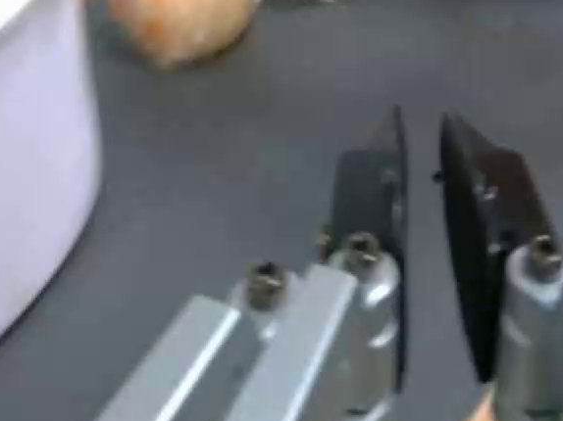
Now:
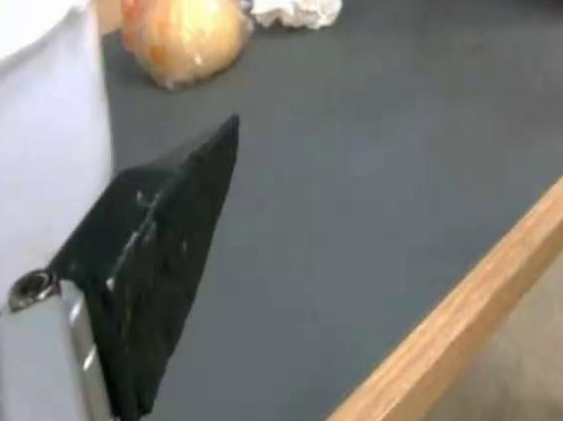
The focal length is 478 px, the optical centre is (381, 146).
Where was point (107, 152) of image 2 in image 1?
[93, 154]
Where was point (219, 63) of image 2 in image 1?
[223, 39]
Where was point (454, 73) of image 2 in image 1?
[493, 61]
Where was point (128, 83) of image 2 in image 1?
[117, 60]
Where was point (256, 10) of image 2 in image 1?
out of view
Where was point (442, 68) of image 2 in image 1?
[479, 53]
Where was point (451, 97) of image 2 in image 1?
[492, 90]
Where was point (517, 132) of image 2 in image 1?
out of view
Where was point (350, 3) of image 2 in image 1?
out of view
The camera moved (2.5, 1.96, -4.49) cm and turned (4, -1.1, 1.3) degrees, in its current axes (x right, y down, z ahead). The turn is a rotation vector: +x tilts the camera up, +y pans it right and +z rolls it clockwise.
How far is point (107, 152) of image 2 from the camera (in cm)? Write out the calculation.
Match in image 1: (93, 154)
Lens distortion: small
Corrected for the turn = (93, 154) rotated by (-4, 1.1, -1.3) degrees = (105, 194)
Parallax in y = 194 - 152 = 42 px
Pixels from centre = 194 - 146 = 48 px
Depth = (focal length × move down - pixels from centre × move ahead) / parallax = (478 × 1.96 - 48 × (-4.49)) / 42 = (936.88 - (-215.52)) / 42 = 1152.4 / 42 = 27.4 cm
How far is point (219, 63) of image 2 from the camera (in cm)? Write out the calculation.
Match in image 1: (223, 39)
Lens distortion: small, but non-square pixels can throw off triangulation
Depth ≈ 37.2 cm
